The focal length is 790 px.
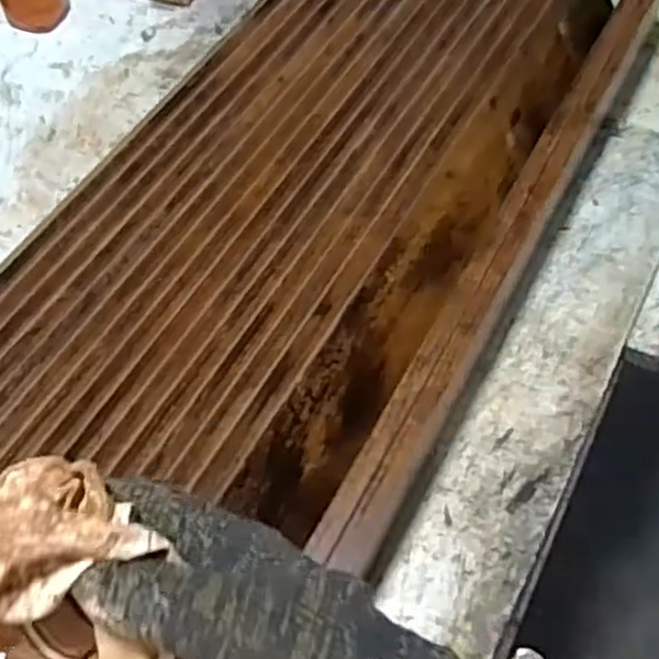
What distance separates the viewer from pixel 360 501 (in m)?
0.424

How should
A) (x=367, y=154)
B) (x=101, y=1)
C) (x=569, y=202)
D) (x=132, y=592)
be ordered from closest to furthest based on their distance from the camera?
(x=132, y=592)
(x=367, y=154)
(x=569, y=202)
(x=101, y=1)

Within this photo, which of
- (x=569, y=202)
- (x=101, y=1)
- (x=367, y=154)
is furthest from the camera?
(x=101, y=1)

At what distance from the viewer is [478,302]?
483mm

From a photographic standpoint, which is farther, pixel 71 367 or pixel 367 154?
pixel 367 154

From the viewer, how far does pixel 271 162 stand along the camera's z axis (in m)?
0.565

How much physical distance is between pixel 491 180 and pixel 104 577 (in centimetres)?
43.3

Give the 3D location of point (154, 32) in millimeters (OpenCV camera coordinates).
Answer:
(-171, -290, 758)

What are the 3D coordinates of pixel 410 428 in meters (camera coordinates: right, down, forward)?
(0.045, 0.054, 0.441)

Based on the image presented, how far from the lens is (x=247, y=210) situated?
0.543m

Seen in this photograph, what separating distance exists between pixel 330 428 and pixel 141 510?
8.61 inches

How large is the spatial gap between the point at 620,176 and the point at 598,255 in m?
0.088

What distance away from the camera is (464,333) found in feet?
1.550

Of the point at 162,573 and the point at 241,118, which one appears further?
the point at 241,118

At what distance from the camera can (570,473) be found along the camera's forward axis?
1.705 ft

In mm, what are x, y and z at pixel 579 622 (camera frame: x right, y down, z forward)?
(381, 444, 1235)

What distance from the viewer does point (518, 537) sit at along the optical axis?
1.629 feet

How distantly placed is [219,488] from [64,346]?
0.138 m

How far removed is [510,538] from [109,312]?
0.942 ft

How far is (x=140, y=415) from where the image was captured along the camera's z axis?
46.8 cm

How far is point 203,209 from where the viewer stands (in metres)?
0.546

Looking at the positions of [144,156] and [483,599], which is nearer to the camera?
[483,599]

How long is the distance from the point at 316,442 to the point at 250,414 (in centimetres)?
4.8
